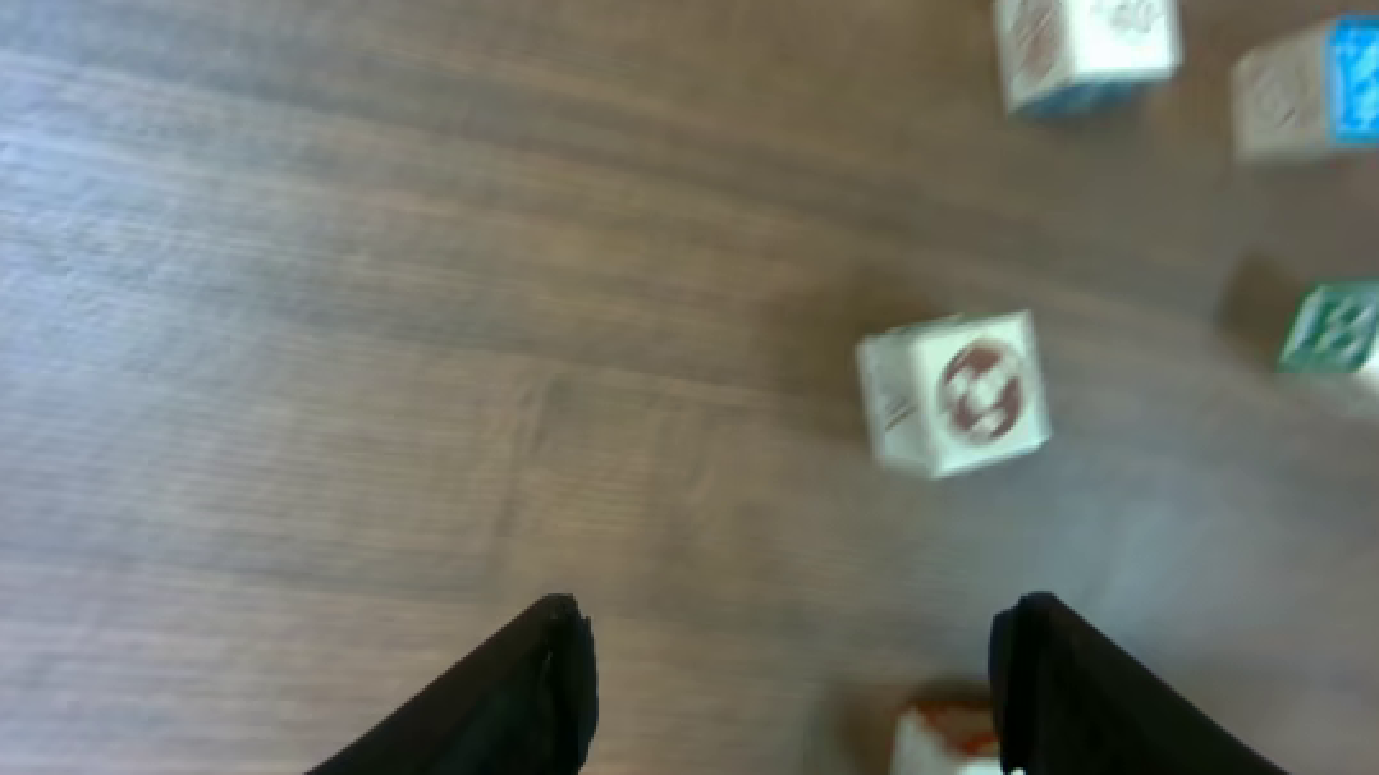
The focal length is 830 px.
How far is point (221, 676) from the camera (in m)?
0.160
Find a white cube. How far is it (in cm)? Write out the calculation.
Location: (1323, 90)
Opposite edges: (1321, 27), (1333, 152)
Size in pixels = sqrt((1333 - 1321)^2 + (152 - 27)^2) = 126 px
True size: about 3.2 cm
Distance from the camera = focal length * true size / size in pixels = 830 * 3.2 / 126 = 21.1 cm
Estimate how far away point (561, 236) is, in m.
0.181
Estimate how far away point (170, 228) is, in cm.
15.7
